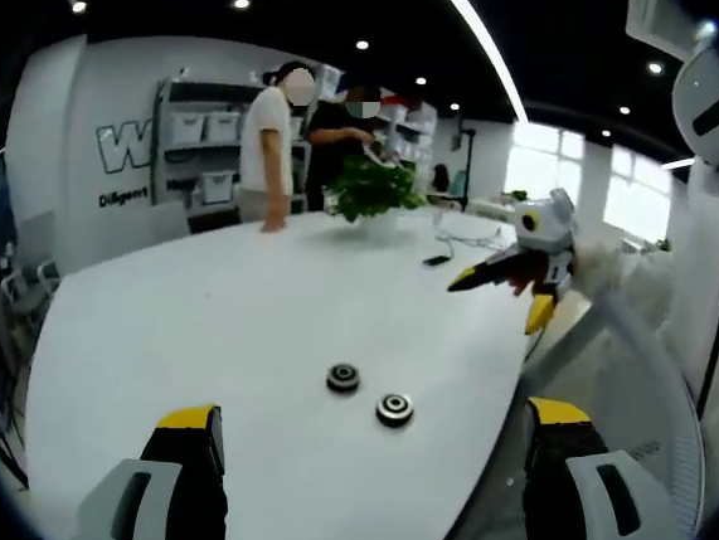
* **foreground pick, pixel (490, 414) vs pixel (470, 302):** pixel (490, 414)
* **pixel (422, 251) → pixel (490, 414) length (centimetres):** 67.4
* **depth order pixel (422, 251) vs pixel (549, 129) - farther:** pixel (549, 129)
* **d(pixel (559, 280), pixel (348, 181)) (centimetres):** 74.5
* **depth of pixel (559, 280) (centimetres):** 24.3
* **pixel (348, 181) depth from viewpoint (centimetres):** 86.7
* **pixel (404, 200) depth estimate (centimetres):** 88.5
